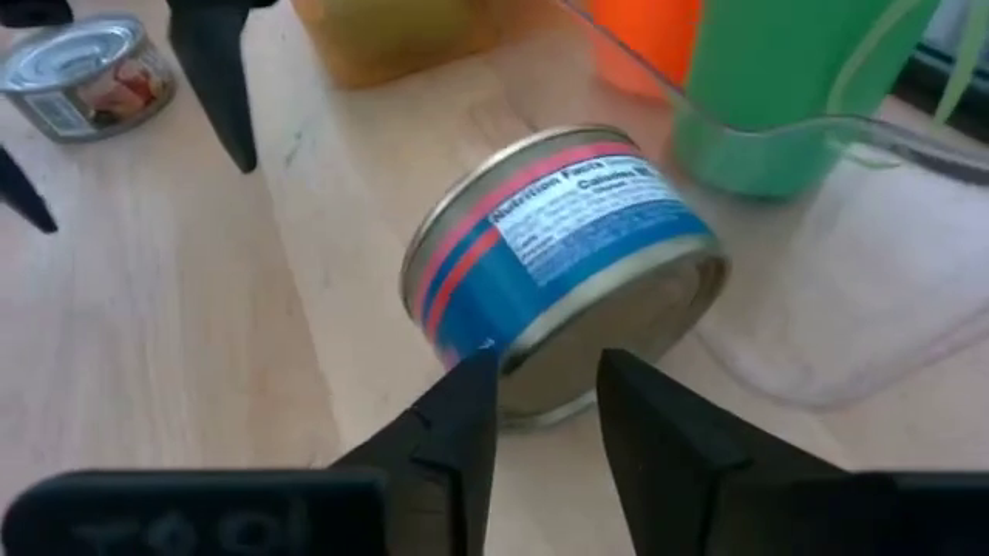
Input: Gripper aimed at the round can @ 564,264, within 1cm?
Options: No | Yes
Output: No
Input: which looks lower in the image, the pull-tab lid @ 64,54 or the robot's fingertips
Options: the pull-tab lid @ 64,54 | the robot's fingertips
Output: the robot's fingertips
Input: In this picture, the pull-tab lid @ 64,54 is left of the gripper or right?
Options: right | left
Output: left
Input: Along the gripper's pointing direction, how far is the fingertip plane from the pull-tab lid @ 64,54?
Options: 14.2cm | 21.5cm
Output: 21.5cm
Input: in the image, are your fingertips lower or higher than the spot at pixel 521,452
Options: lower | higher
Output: higher
